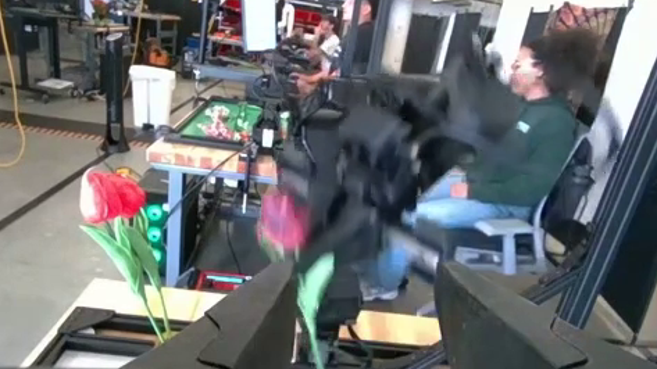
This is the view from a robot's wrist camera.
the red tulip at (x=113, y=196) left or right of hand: Left.
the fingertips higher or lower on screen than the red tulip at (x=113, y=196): Lower.
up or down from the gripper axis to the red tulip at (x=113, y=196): Down.
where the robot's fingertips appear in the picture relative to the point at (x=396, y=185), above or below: Below.
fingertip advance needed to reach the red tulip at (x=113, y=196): 12 inches.
